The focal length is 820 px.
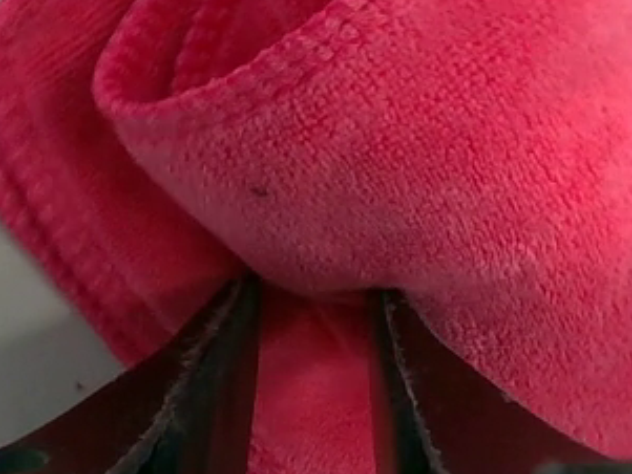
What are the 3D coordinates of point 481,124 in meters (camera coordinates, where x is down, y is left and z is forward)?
(-0.016, -0.023, 0.113)

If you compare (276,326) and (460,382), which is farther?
(276,326)

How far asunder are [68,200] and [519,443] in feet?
0.275

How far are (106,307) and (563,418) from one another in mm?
83

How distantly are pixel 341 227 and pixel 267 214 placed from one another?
0.036ft

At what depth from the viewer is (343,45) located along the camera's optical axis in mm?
102

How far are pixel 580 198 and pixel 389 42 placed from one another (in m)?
0.043

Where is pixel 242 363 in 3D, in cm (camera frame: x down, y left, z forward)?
(1.9, 1.1, 12.6)

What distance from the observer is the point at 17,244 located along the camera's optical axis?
13.5cm

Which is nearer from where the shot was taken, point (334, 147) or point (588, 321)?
point (334, 147)

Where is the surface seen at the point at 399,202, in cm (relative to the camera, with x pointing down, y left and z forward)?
(-0.5, -1.2, 11.7)

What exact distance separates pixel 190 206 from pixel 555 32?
0.195 feet

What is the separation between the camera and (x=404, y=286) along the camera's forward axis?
131mm

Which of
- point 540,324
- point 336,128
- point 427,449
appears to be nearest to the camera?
point 427,449

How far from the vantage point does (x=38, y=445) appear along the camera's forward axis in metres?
0.081

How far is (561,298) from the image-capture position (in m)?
0.133

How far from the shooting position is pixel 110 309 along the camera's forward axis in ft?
0.461

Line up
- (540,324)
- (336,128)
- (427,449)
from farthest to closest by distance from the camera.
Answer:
(540,324) → (336,128) → (427,449)

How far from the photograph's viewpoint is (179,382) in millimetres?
97

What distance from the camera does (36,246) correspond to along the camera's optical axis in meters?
0.133

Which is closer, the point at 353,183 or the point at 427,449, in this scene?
the point at 427,449

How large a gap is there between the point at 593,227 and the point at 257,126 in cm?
5.7

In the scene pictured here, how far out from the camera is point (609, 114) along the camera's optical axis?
0.399 feet
